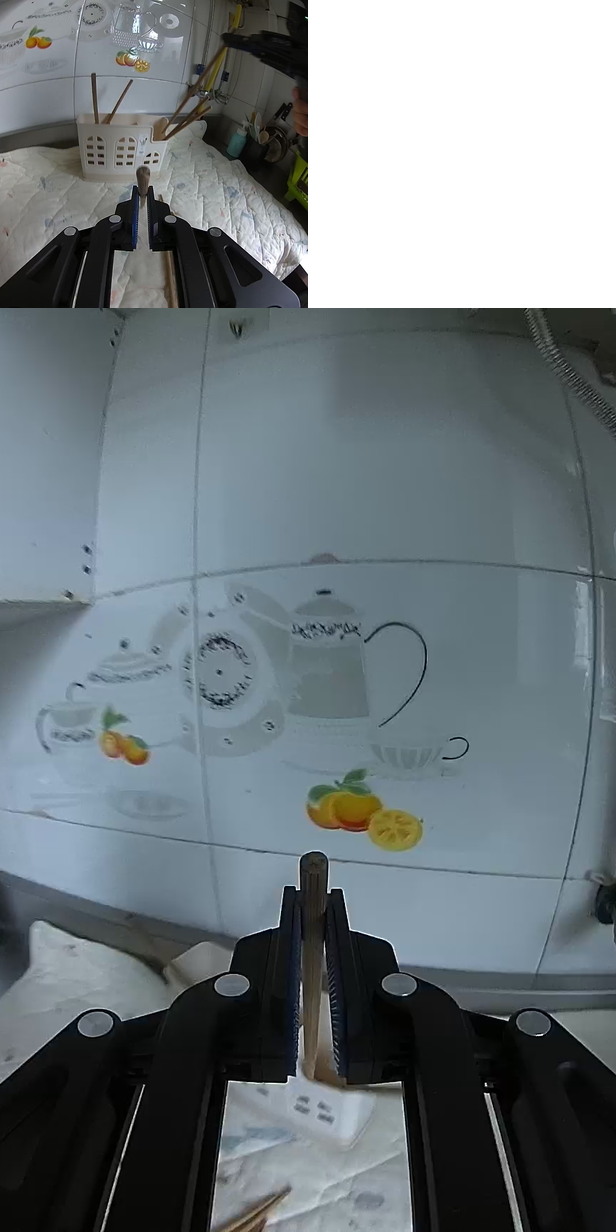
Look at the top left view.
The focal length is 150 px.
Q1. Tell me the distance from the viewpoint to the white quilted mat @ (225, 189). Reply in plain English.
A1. Maybe 0.369 meters.

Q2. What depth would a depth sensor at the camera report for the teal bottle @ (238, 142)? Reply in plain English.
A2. 0.535 meters from the camera.

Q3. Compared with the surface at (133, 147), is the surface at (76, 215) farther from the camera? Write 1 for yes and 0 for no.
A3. 0

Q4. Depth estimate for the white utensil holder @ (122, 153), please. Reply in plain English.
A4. Close to 0.293 meters.

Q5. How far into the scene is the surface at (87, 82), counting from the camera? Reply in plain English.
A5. 0.291 meters, roughly.

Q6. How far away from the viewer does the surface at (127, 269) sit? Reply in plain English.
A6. About 0.170 meters.

